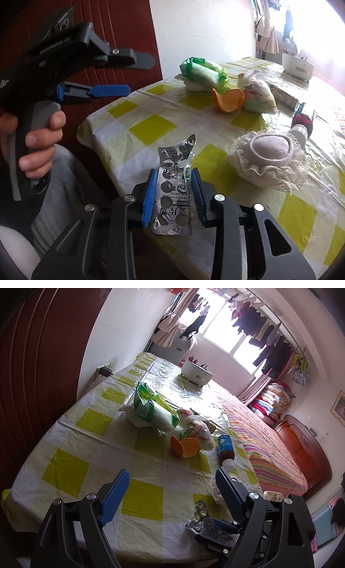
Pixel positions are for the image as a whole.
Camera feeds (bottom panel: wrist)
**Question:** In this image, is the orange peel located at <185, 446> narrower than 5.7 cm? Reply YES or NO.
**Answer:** YES

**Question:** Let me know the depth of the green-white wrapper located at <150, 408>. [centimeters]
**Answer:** The camera is 21.1 cm from the green-white wrapper located at <150, 408>.

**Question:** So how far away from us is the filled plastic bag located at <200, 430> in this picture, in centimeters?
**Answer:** 28.5 cm, roughly.

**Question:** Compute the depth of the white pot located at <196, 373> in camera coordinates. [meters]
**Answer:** Its depth is about 0.764 m.

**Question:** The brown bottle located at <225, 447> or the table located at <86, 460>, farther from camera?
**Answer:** It's the brown bottle.

